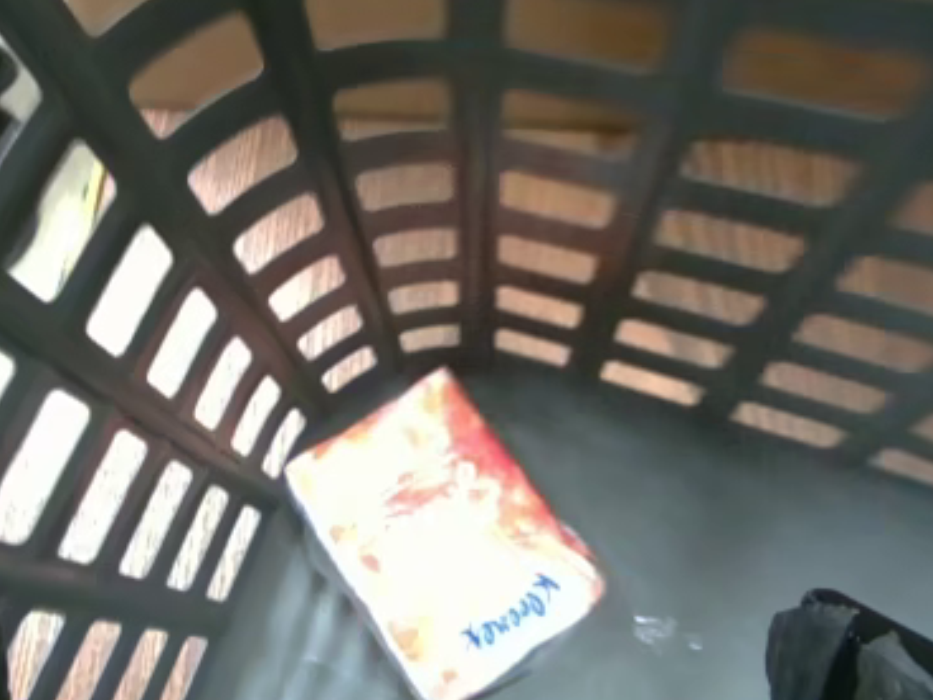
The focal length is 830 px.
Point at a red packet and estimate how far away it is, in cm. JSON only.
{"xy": [467, 571], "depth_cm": 20.7}
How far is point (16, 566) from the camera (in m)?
0.144
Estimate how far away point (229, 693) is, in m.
0.224
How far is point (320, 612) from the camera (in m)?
0.230
